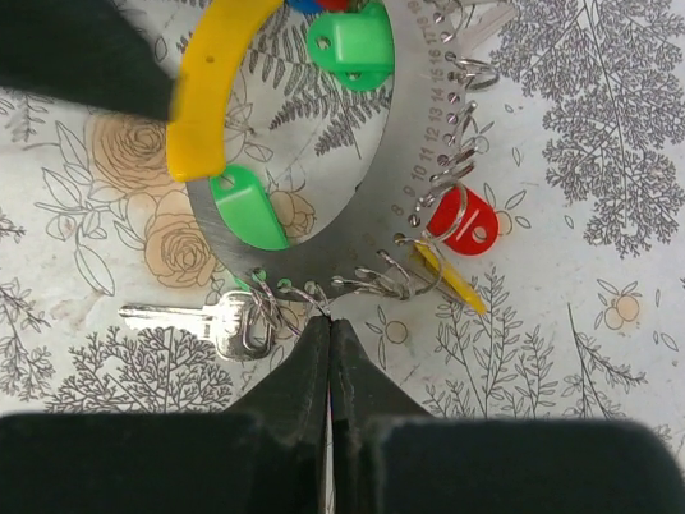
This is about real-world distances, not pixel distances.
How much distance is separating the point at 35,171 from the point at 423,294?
0.143 meters

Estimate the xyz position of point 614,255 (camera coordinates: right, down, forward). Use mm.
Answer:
(107, -1, 198)

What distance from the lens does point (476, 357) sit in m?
0.185

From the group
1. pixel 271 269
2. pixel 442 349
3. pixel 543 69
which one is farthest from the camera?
pixel 543 69

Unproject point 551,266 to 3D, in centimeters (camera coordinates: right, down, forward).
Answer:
(8.0, 0.4, 19.3)

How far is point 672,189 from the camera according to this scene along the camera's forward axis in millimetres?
205

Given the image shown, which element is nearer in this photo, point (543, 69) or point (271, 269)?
point (271, 269)

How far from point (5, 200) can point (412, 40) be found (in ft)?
0.496

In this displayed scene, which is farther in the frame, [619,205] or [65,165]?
[619,205]

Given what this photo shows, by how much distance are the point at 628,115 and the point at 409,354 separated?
0.439ft

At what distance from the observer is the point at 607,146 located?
203 millimetres

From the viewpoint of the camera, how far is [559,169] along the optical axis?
19.9 cm

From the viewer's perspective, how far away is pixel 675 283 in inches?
7.89

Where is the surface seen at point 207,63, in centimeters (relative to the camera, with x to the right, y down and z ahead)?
(-4.2, -6.0, 15.5)

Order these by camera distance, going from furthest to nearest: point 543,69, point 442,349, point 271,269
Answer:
point 543,69
point 442,349
point 271,269

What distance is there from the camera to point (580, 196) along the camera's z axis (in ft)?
0.653

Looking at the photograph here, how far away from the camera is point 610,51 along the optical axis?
8.23 inches

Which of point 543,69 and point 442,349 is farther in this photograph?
point 543,69

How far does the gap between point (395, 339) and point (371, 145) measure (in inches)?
2.86

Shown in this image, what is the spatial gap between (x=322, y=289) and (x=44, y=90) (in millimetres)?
99

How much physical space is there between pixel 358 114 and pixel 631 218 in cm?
11.7

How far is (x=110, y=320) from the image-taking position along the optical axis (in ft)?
0.549

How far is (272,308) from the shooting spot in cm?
16.3
